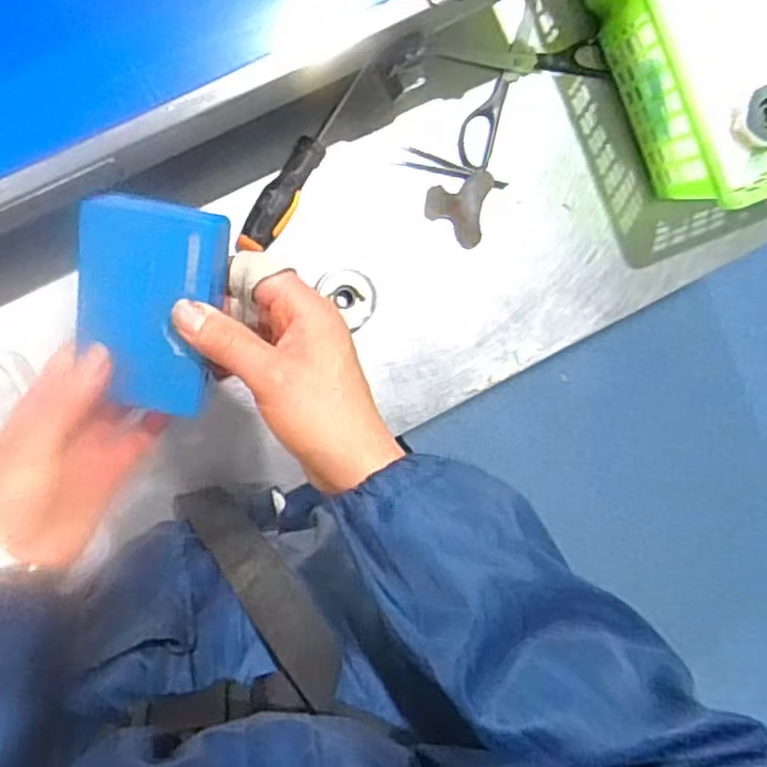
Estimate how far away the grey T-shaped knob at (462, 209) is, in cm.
58.6
